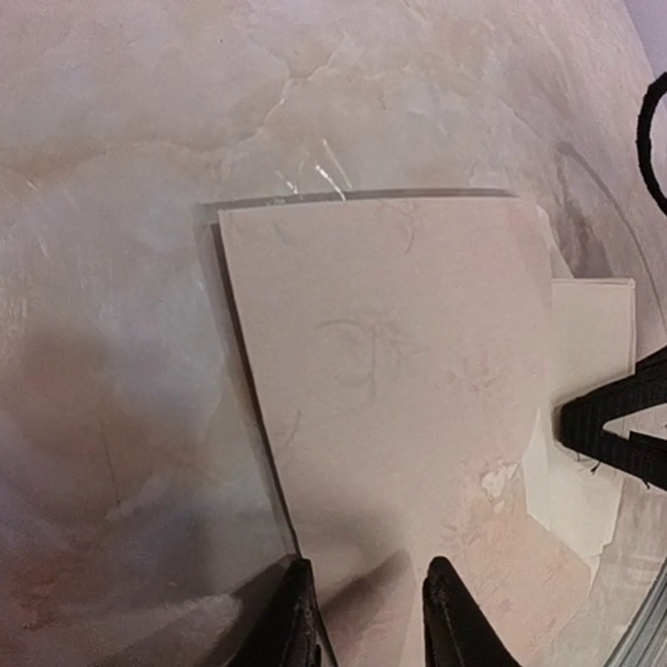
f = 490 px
In image coordinates where x increases rightward, what sign, negative or positive, does the horizontal displacement from the envelope near (391, 375) to the letter near (598, 363) have?
positive
To push the envelope near (391, 375) away from the letter near (598, 363), which side of the envelope near (391, 375) does my hand go on, left or right, from the camera's view?
right
